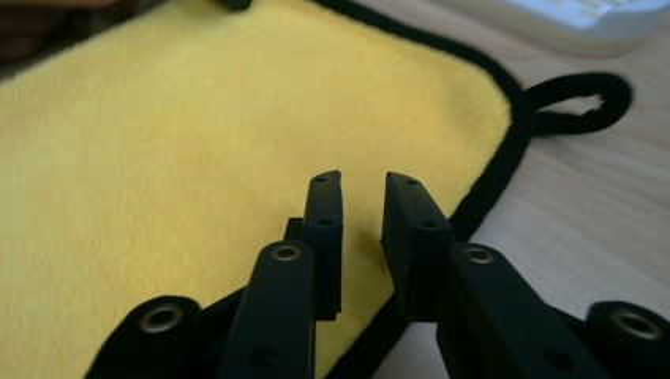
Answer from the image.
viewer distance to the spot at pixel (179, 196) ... 134mm
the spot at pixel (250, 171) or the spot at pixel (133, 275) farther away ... the spot at pixel (250, 171)
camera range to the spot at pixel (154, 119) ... 155mm
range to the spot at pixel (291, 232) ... 88mm
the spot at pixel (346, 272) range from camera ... 101mm
